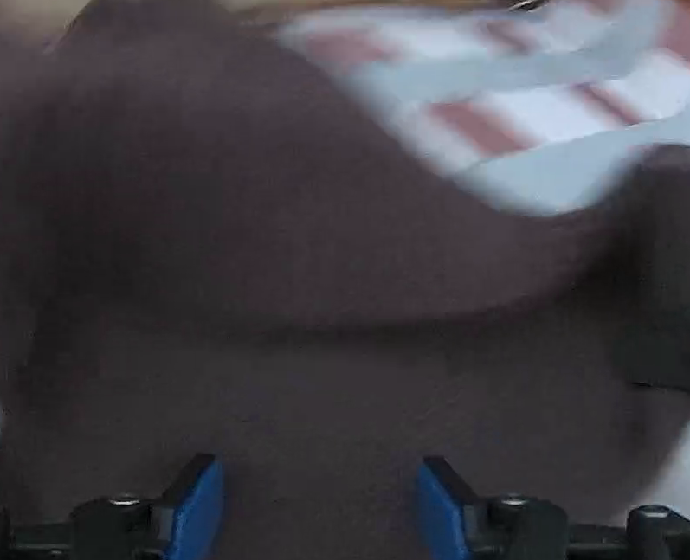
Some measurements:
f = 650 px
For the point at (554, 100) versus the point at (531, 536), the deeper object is the point at (554, 100).
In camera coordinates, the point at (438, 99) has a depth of 0.44 m.
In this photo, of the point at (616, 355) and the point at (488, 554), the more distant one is the point at (616, 355).
